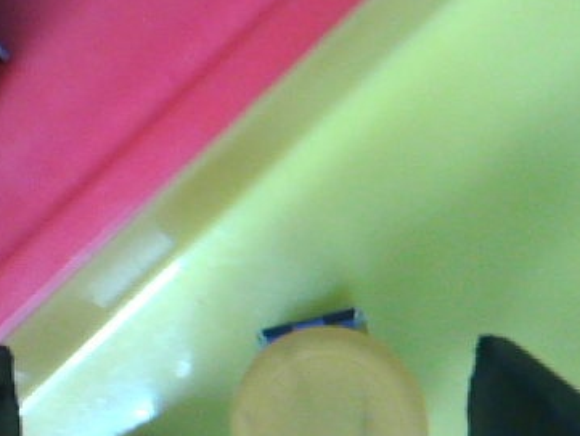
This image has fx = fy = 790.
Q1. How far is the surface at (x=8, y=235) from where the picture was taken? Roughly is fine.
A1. Roughly 23 cm.

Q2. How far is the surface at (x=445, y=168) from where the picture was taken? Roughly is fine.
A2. Roughly 23 cm.

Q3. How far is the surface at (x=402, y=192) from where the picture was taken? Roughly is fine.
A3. Roughly 23 cm.

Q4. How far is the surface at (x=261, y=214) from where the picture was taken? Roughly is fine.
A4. Roughly 23 cm.

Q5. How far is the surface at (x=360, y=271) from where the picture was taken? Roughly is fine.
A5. Roughly 23 cm.

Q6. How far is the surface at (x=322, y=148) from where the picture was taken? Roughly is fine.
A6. Roughly 23 cm.

